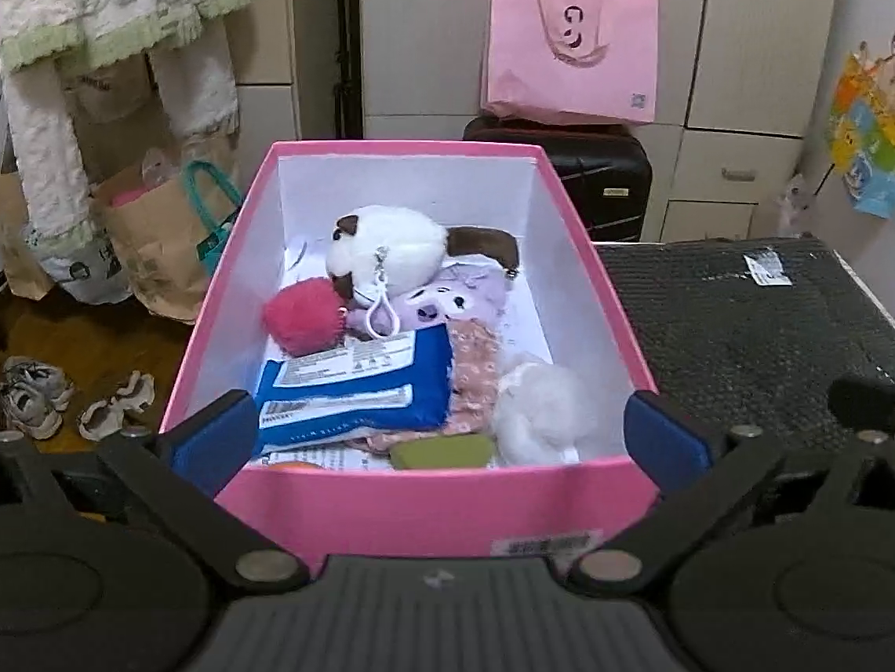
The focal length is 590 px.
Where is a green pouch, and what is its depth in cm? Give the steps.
Location: (444, 452)
Edge pixels: (388, 453), (495, 449)
Span in pixels = √((495 − 388)² + (453 − 449)²) = 107 px
True span ≈ 5.5 cm
Distance = focal length × true span ÷ span in pixels = 590 × 5.5 ÷ 107 = 30.3 cm
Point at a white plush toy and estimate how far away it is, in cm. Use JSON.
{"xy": [389, 246], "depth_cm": 38.8}
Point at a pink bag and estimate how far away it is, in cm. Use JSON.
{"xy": [573, 50], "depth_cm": 98.2}
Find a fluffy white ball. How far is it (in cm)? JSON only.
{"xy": [542, 407], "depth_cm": 30.2}
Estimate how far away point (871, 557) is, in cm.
4.8
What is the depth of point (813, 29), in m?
1.04
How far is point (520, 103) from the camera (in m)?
1.00
